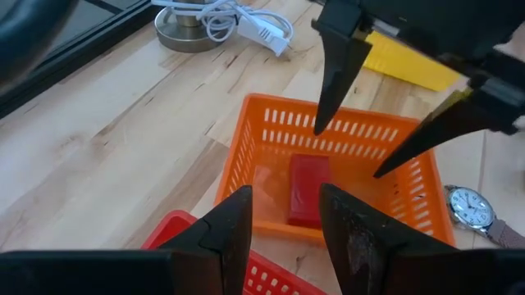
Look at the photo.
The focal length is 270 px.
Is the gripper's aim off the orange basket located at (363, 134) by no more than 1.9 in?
nope

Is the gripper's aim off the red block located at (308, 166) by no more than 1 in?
nope

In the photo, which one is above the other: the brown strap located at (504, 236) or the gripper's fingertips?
In the photo, the gripper's fingertips are above the brown strap located at (504, 236).

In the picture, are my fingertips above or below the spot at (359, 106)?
The fingertips appear below the spot at (359, 106) in the picture.

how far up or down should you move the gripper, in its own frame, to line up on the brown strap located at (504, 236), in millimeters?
Shift 90 mm down.

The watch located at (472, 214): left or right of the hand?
For the watch located at (472, 214), it's right.

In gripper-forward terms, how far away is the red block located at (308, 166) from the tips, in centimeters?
Looks like 12.0 cm.

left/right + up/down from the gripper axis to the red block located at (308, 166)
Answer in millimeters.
The gripper should go 29 mm to the right and 39 mm down.

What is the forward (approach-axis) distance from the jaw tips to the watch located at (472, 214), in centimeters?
It's 10.2 cm.

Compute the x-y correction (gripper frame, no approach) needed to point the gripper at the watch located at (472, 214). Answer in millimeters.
The alignment correction needed for the watch located at (472, 214) in the tool frame is 173 mm to the right and 76 mm down.

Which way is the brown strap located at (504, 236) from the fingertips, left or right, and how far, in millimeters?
Something like 194 mm to the right.

